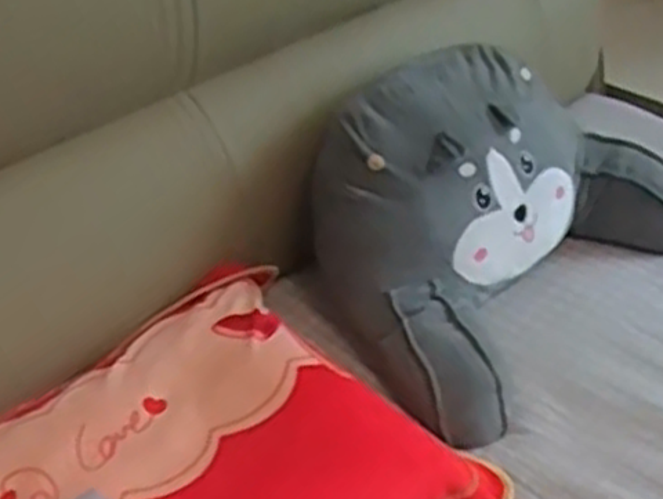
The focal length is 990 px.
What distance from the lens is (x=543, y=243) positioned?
1432mm

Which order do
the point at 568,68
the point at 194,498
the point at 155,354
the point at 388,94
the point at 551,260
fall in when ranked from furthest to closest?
the point at 568,68 → the point at 551,260 → the point at 388,94 → the point at 155,354 → the point at 194,498

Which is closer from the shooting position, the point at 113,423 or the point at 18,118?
the point at 113,423

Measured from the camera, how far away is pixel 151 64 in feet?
4.065

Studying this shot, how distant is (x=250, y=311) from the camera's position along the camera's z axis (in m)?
1.210

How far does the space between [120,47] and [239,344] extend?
38.3 cm

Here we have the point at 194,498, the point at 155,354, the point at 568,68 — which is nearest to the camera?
the point at 194,498

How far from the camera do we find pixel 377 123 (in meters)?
1.285

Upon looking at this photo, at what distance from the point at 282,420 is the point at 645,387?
489 millimetres

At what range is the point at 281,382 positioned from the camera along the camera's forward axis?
1129mm

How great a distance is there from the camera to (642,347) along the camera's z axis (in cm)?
135.5

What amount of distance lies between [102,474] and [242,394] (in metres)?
0.175

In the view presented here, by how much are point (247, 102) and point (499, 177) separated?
0.349m

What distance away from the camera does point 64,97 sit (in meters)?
1.218

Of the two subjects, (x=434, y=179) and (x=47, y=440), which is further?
(x=434, y=179)

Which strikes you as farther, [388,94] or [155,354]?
[388,94]

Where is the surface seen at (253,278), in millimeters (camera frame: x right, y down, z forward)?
(-102, 38, 1294)

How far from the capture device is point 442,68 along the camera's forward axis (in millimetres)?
1368

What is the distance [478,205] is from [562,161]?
0.671 ft

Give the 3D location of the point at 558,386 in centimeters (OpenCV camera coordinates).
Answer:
(29.0, 17.5, 126.3)

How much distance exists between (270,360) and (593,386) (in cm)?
42.6

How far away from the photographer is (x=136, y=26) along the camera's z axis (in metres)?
1.194

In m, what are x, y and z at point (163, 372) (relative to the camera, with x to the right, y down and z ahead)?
(-0.192, 0.140, 1.134)
